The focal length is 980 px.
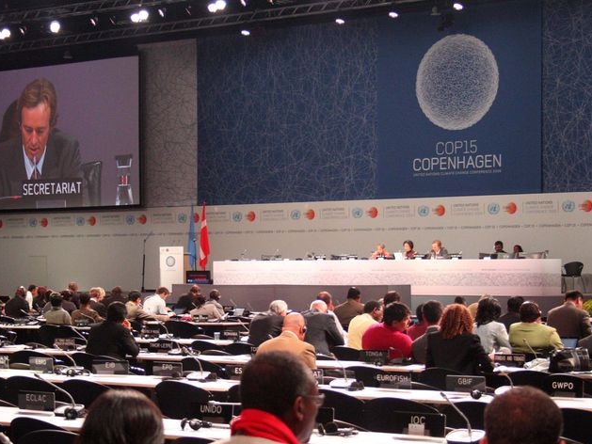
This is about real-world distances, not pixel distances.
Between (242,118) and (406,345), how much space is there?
13603 mm

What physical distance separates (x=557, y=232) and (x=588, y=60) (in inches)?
128

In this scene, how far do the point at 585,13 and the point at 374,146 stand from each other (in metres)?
4.80

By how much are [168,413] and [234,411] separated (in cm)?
112

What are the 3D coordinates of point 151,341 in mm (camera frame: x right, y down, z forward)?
(-1601, 1325, 10780)

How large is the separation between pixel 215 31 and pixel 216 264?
5842 millimetres

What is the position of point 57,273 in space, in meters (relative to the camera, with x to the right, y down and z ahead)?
(-5.75, 1.24, 23.55)

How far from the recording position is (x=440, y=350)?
736cm

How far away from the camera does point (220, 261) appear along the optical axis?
739 inches

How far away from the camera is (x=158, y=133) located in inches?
883

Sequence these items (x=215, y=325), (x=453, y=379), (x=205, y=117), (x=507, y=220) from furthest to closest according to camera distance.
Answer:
(x=205, y=117) > (x=507, y=220) > (x=215, y=325) > (x=453, y=379)

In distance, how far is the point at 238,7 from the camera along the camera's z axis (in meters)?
20.2

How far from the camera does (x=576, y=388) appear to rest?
617 cm

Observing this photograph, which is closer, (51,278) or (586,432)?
(586,432)

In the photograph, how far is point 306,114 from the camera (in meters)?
20.8

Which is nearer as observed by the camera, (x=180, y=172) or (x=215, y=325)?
(x=215, y=325)

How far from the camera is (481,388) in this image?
6.14 m

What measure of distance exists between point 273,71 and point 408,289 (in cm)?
696

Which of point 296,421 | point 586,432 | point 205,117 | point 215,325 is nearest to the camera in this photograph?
point 296,421

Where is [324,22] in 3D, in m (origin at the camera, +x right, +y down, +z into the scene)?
(0.60, -4.24, 20.71)

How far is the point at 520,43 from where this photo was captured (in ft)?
61.4

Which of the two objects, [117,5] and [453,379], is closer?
[453,379]

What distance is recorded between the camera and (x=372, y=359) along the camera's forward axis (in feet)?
27.0
